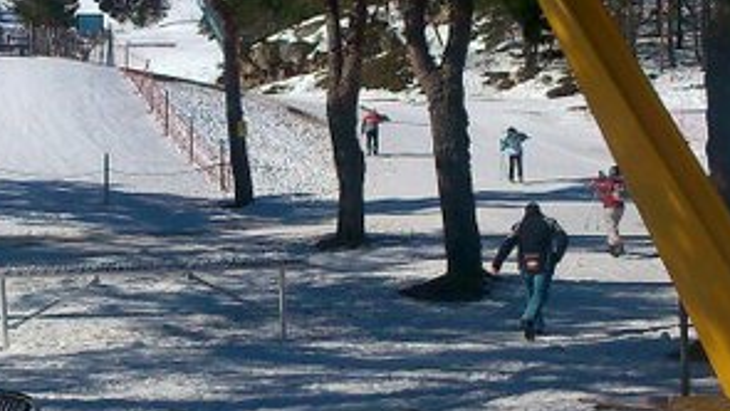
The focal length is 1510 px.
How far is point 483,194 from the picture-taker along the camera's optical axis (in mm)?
33474

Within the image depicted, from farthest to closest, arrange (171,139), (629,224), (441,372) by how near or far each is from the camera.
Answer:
(171,139), (629,224), (441,372)

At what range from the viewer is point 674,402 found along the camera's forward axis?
6793 mm

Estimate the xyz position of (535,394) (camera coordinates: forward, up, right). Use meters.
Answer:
(12.67, -1.57, 1.40)

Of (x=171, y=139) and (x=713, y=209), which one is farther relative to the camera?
(x=171, y=139)

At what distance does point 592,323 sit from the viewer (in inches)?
655

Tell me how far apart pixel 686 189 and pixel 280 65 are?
218ft

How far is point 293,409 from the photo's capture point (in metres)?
11.9

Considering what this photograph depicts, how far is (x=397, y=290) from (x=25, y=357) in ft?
19.8

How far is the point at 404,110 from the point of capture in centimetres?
5514

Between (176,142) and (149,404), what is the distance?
31285 mm

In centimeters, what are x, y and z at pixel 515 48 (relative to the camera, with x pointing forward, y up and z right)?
(7066, 718, 684)

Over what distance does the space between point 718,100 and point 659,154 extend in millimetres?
4618

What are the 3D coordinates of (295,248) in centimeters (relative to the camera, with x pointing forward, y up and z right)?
(2478, -71, -114)

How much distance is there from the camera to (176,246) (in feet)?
85.6

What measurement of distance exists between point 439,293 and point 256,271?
3.71 metres

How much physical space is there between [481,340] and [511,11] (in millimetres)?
3874

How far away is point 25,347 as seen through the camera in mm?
14557

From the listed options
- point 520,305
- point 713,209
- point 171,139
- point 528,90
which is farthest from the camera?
point 528,90

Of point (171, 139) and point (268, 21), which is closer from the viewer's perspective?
point (268, 21)

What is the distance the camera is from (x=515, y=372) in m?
13.7

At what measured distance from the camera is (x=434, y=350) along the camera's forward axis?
1490 centimetres
